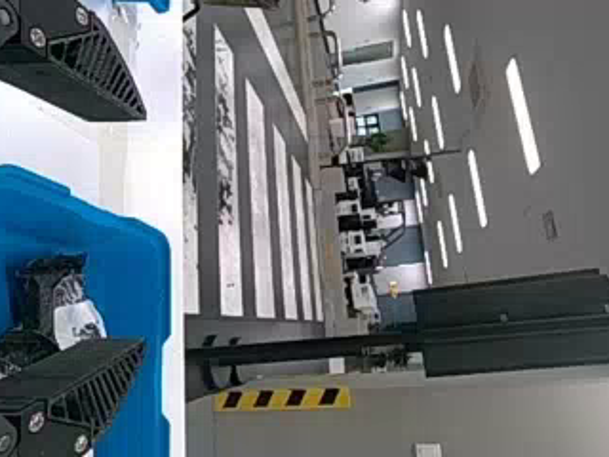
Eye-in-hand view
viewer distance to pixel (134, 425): 16.5 in
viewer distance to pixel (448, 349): 62.8 in
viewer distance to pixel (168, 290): 18.6 in
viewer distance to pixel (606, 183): 121.9 in
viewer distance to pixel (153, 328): 17.7 in
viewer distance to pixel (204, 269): 99.4 in
